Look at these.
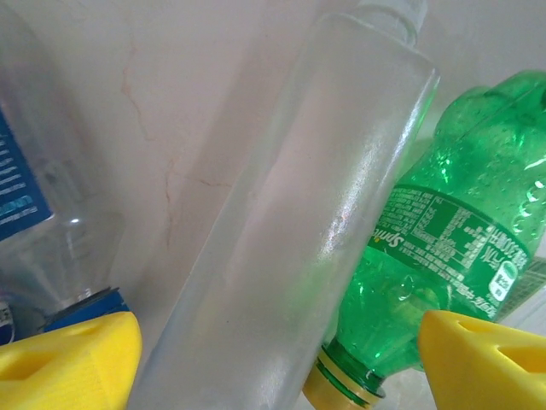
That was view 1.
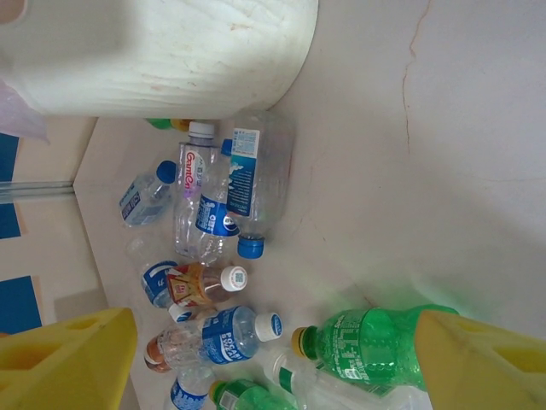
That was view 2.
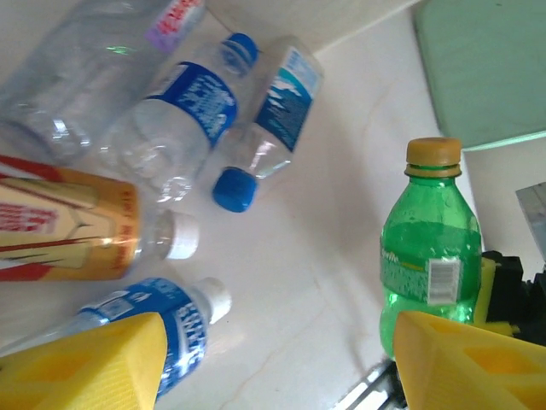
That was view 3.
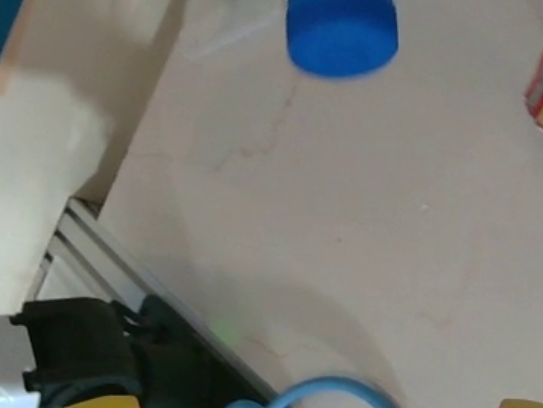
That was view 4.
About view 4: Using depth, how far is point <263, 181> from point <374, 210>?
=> 11cm
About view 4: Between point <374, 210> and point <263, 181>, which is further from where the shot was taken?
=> Point <263, 181>
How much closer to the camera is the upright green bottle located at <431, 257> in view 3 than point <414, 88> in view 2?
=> 8cm
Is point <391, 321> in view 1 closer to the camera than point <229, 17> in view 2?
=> Yes
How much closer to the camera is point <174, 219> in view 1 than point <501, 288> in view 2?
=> 8cm
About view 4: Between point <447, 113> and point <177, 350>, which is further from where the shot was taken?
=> Point <177, 350>
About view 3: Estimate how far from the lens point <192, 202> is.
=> 26cm
